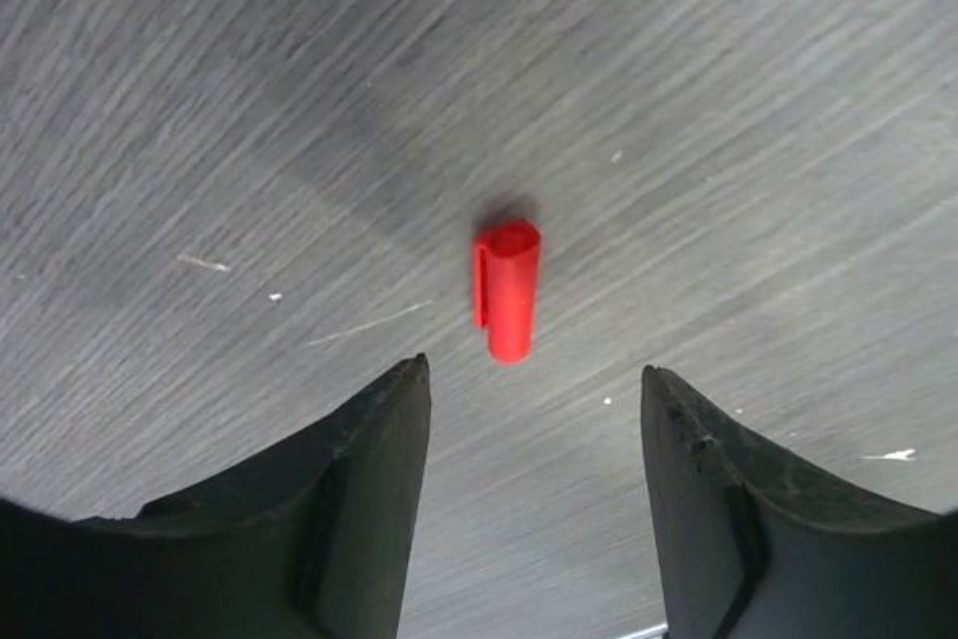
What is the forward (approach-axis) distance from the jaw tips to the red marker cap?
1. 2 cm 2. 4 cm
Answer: 1.
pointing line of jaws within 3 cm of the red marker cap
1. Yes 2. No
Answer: 1.
